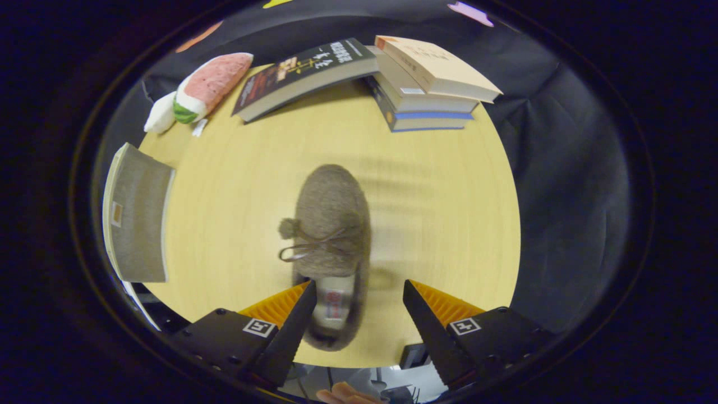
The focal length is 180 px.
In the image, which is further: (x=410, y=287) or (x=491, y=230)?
(x=491, y=230)

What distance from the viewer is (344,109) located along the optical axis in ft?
0.935

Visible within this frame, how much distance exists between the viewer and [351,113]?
28.4 cm

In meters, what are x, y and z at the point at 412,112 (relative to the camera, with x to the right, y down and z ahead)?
(0.076, -0.169, 0.244)

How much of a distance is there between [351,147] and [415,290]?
0.770 feet

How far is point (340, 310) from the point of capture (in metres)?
0.179

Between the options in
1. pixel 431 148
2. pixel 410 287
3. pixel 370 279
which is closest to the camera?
pixel 410 287

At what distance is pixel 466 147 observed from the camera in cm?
29.2

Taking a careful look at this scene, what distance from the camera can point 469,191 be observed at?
0.871ft

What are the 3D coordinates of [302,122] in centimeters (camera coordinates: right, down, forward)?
(-10.8, -16.5, 26.9)

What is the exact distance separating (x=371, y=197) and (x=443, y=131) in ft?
0.699

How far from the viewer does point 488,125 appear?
1.068 ft

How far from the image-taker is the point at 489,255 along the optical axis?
237mm

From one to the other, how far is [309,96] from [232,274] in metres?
0.387

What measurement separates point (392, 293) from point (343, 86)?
44.1cm

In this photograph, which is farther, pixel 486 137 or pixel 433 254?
pixel 486 137

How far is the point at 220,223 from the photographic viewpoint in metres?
0.208

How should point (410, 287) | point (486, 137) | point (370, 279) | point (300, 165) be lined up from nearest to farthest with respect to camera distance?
point (410, 287)
point (370, 279)
point (300, 165)
point (486, 137)

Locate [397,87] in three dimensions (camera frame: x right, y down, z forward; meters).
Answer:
(0.049, -0.196, 0.204)

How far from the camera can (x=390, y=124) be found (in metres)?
0.274

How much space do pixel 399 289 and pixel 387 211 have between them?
0.403ft

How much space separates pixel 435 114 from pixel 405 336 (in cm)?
40.5

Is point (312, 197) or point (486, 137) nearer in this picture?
point (312, 197)
